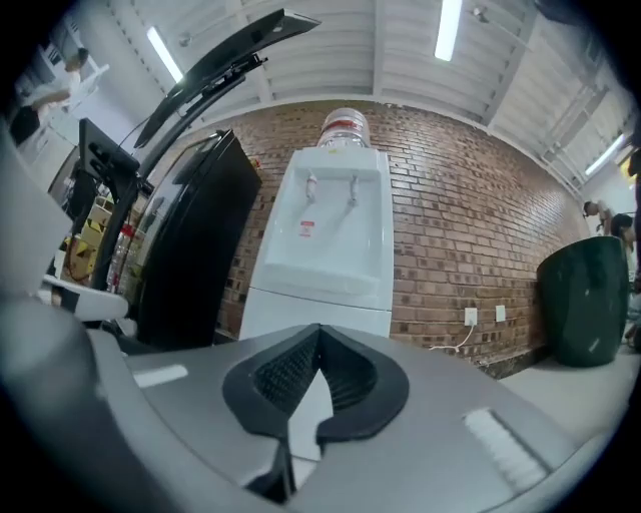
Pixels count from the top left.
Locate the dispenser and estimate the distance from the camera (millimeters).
(326, 250), 339 millimetres

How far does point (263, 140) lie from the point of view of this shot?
1096 millimetres

